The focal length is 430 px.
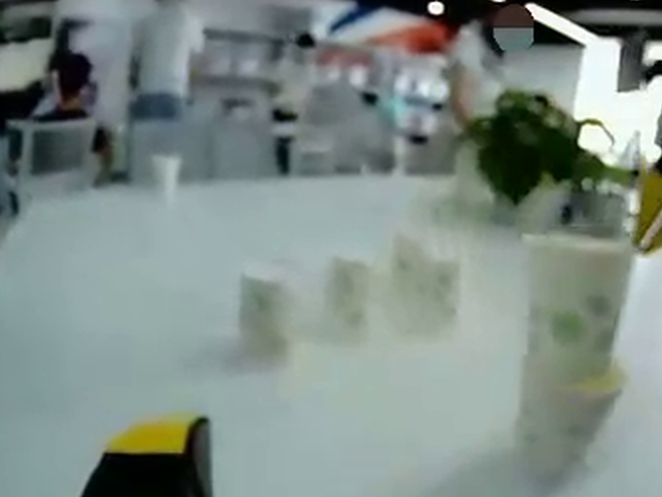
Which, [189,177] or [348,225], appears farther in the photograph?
[189,177]

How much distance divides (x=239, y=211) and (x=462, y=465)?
2.361ft

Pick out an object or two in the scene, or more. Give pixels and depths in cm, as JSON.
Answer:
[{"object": "glossy white round table", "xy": [352, 487], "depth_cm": 25.0}, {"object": "leafy green potted plant", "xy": [534, 143], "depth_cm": 76.8}]

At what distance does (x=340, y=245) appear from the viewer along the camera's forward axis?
0.712m

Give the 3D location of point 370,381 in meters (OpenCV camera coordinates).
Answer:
(0.031, 0.117, 0.364)

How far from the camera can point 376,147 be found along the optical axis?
293.2 cm

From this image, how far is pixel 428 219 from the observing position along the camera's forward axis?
903mm

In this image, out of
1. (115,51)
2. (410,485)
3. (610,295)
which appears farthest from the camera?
(115,51)

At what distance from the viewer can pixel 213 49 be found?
14.972 feet

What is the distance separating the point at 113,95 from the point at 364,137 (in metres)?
2.767

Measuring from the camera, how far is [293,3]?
4.726 metres

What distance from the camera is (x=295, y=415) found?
320 millimetres

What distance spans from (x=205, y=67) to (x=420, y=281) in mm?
4932

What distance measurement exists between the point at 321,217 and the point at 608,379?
70.7 cm

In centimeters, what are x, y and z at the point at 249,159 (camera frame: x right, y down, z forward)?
(-25.5, -26.7, 127.6)

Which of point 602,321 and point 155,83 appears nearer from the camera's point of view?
point 602,321

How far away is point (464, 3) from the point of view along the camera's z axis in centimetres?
494.1

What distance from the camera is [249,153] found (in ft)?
4.181
